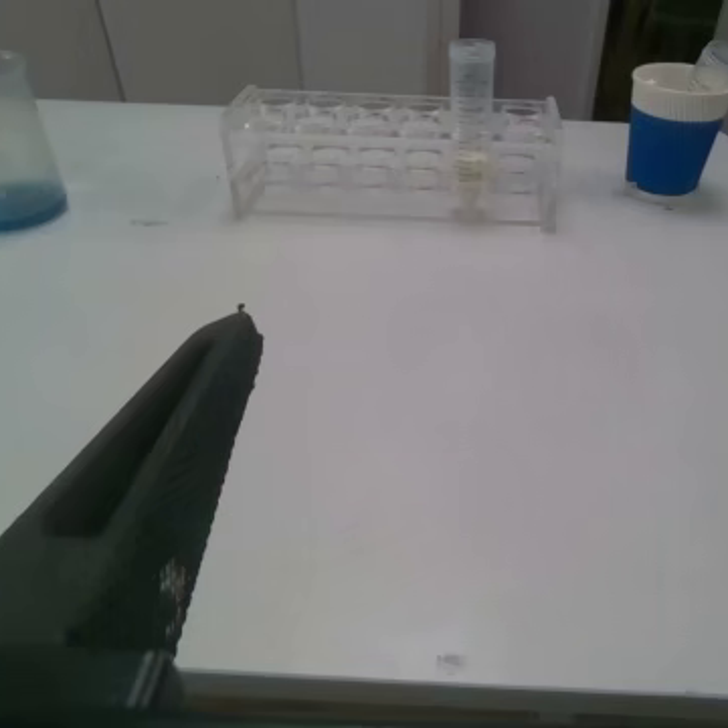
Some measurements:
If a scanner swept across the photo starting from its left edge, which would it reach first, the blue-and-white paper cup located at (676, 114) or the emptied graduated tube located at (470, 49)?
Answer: The emptied graduated tube.
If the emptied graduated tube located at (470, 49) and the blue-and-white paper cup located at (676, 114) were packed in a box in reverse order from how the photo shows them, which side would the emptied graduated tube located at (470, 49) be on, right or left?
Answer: Right.
